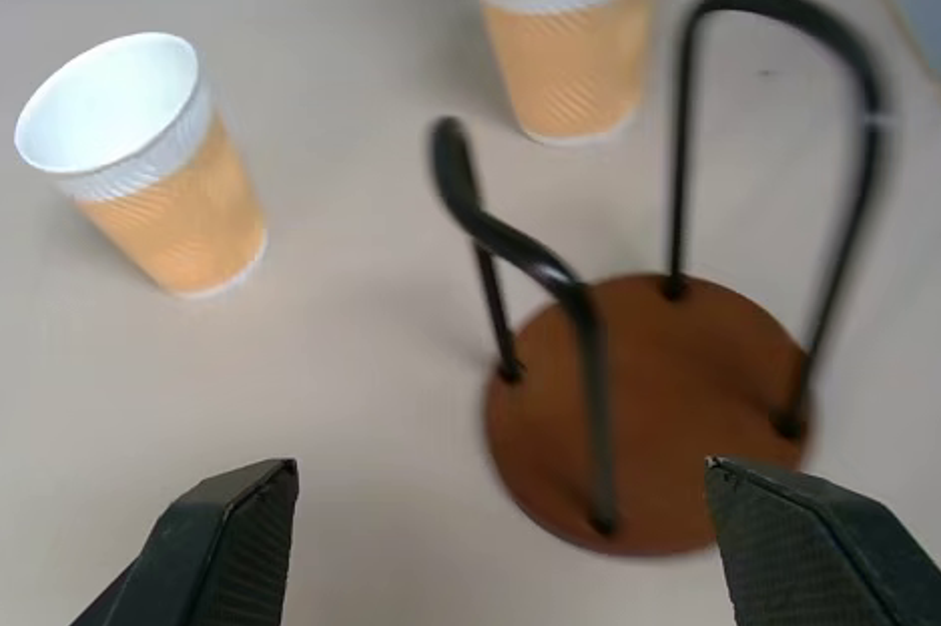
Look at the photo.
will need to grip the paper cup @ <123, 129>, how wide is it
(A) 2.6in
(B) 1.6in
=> (A)
